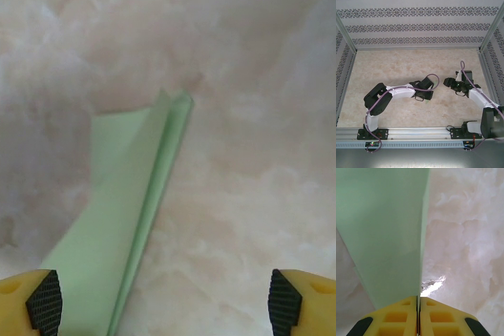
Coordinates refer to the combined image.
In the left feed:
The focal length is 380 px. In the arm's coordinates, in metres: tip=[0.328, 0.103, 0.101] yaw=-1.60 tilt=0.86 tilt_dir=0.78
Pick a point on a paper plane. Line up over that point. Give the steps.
Paper plane: at (130, 199)
Where the gripper would land: (299, 242)
Error right in the image ≈ -0.089 m
Error up in the image ≈ 0.017 m
Image right, in the arm's axes = (cos(yaw), sin(yaw)) = (cos(-1.60), sin(-1.60)) = (-0.029, -1.000)
Image up, in the arm's axes = (-sin(yaw), cos(yaw)) = (1.000, -0.029)
Move = error right × image right + error up × image up = -0.089 × (-0.029, -1.000) + 0.017 × (1.000, -0.029) = (0.020, 0.089) m
Goal = tip + move = (0.328, 0.103) + (0.020, 0.089) = (0.348, 0.192) m
Distance to move = √(0.020² + 0.089²) = 0.091 m
Lined up before moving (within 0.02 m)? 0.091 ≥ 0.02, so no
